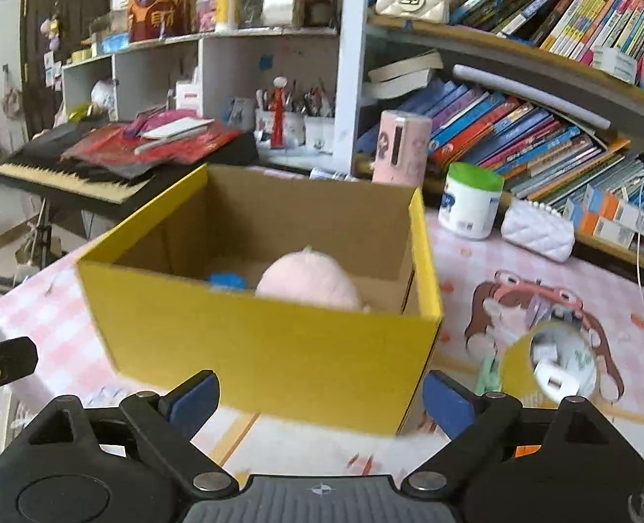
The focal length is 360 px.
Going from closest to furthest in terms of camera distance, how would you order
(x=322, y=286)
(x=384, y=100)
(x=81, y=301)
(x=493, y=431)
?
(x=493, y=431)
(x=322, y=286)
(x=81, y=301)
(x=384, y=100)

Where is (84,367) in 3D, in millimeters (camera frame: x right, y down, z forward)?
(-223, 95, 279)

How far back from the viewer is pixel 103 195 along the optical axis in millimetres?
602

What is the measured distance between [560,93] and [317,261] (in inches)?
24.17

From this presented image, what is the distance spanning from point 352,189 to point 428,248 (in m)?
0.144

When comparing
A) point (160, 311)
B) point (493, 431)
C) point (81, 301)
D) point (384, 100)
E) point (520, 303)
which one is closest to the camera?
point (493, 431)

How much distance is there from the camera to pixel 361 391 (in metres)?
0.227

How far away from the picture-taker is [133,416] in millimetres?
73

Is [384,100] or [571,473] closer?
[571,473]

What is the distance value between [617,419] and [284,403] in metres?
0.337

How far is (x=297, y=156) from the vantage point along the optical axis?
0.854m

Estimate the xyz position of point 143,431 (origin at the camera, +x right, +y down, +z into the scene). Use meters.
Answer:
(-0.039, 0.037, 0.067)

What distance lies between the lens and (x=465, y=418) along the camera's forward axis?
96mm

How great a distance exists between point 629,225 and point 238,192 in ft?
2.212

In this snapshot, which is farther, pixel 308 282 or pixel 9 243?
pixel 9 243

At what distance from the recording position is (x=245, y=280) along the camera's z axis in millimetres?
409

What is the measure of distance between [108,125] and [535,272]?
1.112 meters

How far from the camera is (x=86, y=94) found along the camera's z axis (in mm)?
1145

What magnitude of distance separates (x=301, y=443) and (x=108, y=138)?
83.9 cm

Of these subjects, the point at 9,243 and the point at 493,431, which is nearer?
the point at 493,431

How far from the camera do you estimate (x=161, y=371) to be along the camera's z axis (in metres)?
0.257

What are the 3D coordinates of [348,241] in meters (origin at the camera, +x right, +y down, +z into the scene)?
(0.030, -0.023, 0.409)

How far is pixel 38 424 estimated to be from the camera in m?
0.061
